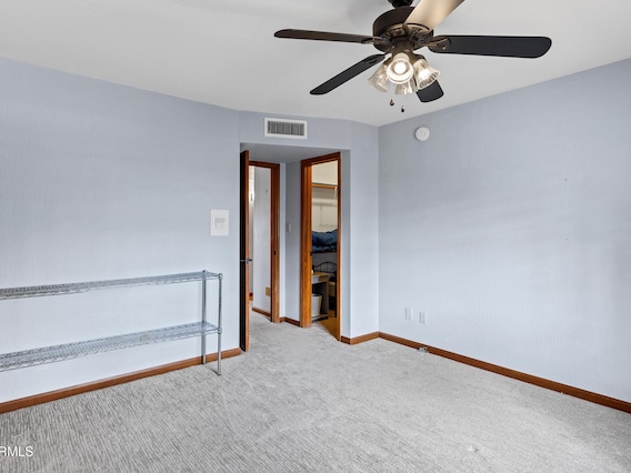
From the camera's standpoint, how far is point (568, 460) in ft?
6.80

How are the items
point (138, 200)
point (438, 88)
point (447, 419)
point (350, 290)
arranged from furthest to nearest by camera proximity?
point (350, 290)
point (138, 200)
point (447, 419)
point (438, 88)

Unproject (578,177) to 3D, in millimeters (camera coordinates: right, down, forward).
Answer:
(1922, -435, 2803)

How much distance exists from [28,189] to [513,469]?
3413 millimetres

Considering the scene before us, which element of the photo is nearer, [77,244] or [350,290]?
[77,244]

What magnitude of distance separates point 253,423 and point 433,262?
2.25 meters

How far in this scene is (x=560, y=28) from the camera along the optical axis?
214cm

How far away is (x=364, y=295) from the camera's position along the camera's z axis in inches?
163

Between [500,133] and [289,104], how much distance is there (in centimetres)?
183

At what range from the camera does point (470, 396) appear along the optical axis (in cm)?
281

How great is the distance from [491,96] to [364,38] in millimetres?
2100

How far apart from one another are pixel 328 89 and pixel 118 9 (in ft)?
3.77

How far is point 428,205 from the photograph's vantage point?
3.77m

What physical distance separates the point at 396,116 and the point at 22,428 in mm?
3850

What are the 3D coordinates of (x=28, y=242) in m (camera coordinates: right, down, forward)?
(-1.97, 0.04, 2.56)

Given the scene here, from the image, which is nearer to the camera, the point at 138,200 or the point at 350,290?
the point at 138,200

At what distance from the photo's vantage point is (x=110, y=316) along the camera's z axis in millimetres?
2924

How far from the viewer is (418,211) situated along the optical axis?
3.85m

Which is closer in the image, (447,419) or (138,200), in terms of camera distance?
(447,419)

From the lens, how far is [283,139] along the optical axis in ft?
12.2

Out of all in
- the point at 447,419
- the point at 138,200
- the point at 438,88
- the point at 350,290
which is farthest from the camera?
the point at 350,290

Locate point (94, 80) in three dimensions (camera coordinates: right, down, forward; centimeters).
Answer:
(-166, -117, 282)

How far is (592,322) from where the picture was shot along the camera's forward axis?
2.75m
